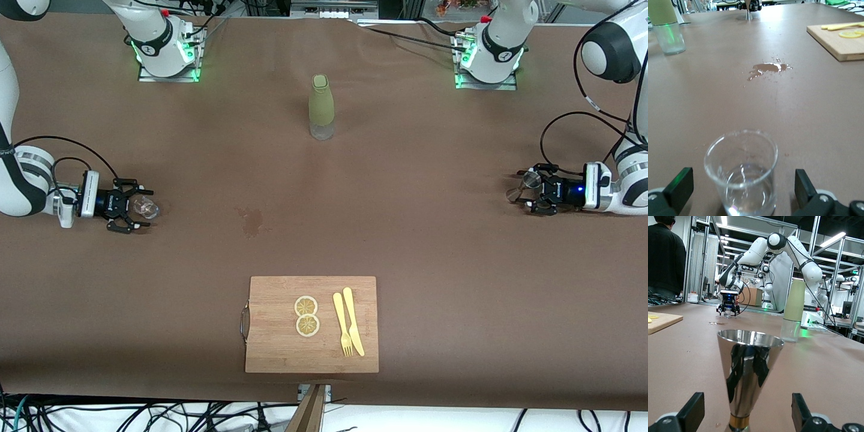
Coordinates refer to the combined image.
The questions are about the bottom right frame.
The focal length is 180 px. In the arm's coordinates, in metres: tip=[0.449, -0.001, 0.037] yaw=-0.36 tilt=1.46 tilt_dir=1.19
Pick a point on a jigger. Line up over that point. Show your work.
Jigger: at (748, 380)
Where the gripper would land: (748, 398)
Error right in the image ≈ -0.002 m
Error up in the image ≈ -0.043 m (measured in the arm's xy plane; from this camera angle, the point appears above the landing spot)
Image right, in the arm's axes = (cos(yaw), sin(yaw)) = (cos(-0.36), sin(-0.36)) = (0.936, -0.352)
Image up, in the arm's axes = (-sin(yaw), cos(yaw)) = (0.352, 0.936)
Move = error right × image right + error up × image up = -0.002 × (0.936, -0.352) + (-0.043) × (0.352, 0.936) = (-0.017, -0.040) m
New position = tip + move = (0.449, -0.001) + (-0.017, -0.040) = (0.432, -0.041) m
Distance to move = √((-0.017)² + (-0.040)²) = 0.043 m
Lined up to begin with (within 0.02 m)? 0.043 ≥ 0.02, so no
